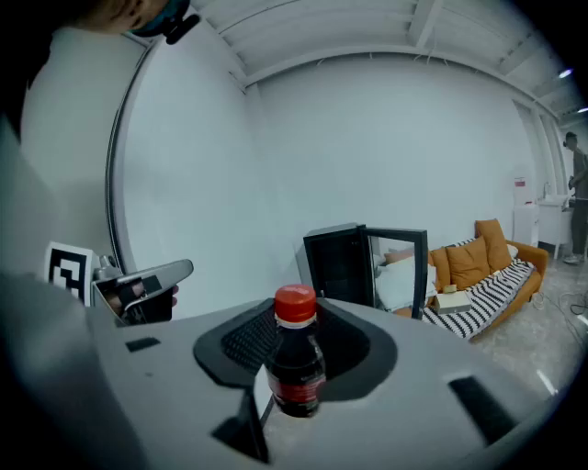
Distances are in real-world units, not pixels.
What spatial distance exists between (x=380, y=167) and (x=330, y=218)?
605 millimetres

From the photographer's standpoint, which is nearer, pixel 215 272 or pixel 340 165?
pixel 215 272

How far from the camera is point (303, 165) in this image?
1.11m

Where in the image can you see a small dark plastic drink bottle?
[297,367]

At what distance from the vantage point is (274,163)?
1.17 m

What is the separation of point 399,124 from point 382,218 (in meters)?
0.87

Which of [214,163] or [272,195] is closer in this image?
[214,163]

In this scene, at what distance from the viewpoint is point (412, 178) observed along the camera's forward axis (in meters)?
0.91

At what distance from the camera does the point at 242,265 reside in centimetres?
78.2

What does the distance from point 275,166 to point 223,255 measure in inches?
34.91

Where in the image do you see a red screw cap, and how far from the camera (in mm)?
(295, 305), 89 mm

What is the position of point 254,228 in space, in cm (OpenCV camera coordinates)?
(-29.2, -3.0, 96.4)

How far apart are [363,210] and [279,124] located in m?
1.09

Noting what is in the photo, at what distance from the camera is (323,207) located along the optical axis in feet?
3.68

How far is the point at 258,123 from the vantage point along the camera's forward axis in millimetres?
1141

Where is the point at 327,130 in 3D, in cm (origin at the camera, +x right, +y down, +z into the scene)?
(27.9, -87.4, 102.3)

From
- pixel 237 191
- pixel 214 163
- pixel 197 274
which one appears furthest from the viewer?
pixel 237 191

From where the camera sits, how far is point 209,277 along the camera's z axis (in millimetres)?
561

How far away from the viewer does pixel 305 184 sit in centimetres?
113.1
